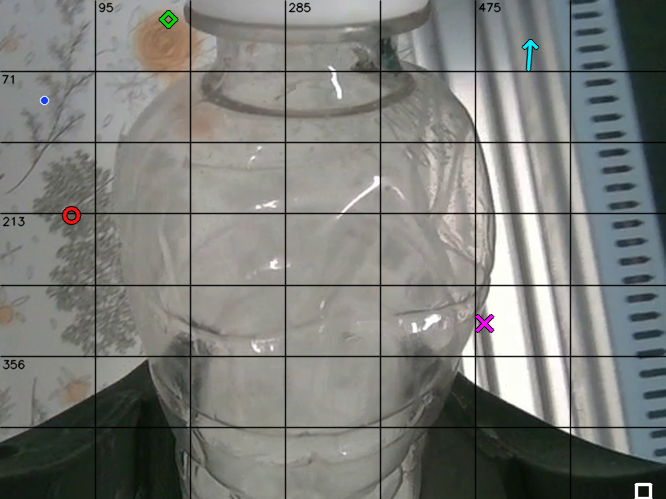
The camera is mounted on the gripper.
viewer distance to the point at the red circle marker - 12 in
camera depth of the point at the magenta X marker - 13 in
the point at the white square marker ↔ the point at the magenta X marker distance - 11 in
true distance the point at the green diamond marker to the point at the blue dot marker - 4 in
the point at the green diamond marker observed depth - 13 in
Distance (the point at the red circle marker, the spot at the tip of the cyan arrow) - 12 in
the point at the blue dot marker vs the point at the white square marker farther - the point at the blue dot marker
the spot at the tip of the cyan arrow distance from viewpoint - 14 in
